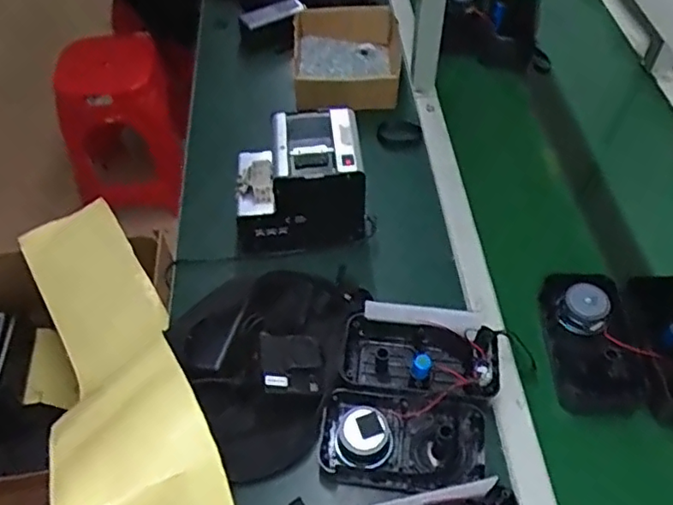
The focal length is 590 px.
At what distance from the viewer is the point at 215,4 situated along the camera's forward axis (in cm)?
117.3

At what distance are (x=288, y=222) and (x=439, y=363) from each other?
0.267 meters

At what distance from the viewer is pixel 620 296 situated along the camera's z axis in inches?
29.01

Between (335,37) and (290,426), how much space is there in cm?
71.6

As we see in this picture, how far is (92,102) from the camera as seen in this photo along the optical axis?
151.4 cm

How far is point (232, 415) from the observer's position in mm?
662

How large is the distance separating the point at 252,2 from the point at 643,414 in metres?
0.964

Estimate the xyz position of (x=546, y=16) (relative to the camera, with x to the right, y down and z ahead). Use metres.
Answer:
(0.494, -0.554, 1.387)

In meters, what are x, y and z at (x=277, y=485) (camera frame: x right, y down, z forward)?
(-0.065, 0.257, 0.651)

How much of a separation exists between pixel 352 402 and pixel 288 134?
13.85 inches

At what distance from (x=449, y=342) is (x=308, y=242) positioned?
23.0cm

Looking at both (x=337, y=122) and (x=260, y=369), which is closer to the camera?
(x=260, y=369)

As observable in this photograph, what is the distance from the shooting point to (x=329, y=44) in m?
1.066

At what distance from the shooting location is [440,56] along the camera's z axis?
3.387ft

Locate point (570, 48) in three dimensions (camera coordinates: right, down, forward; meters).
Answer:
(0.561, -0.489, 1.415)

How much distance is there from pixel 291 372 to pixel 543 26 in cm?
115.1

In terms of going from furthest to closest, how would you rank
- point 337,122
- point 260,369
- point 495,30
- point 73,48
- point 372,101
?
point 73,48 > point 495,30 > point 372,101 > point 337,122 > point 260,369

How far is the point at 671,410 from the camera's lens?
670mm

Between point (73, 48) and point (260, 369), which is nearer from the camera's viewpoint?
point (260, 369)

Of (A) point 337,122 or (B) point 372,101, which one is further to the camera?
(B) point 372,101

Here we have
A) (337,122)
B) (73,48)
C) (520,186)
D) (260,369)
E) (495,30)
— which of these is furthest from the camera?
(73,48)

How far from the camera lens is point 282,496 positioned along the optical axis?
0.647 meters

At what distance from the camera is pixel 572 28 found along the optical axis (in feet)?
4.571
